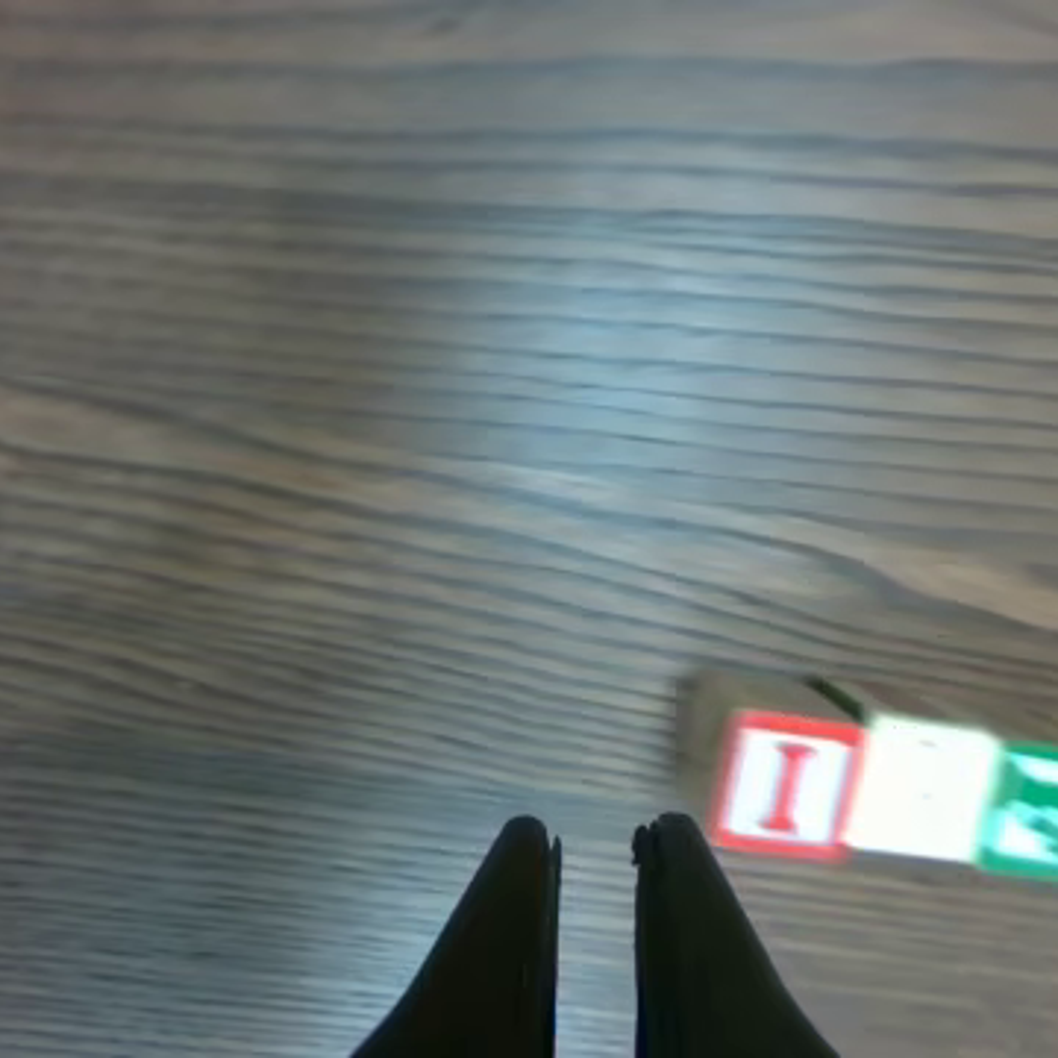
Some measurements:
Is the red-bordered block at x=794, y=753 narrow enough relative to a 4.7 cm gripper opening?
Options: No | Yes
=> Yes
Determine if the red-bordered block at x=794, y=753 sits right or left of the green-bordered block at x=1056, y=780 in the picture.
Options: right | left
=> left
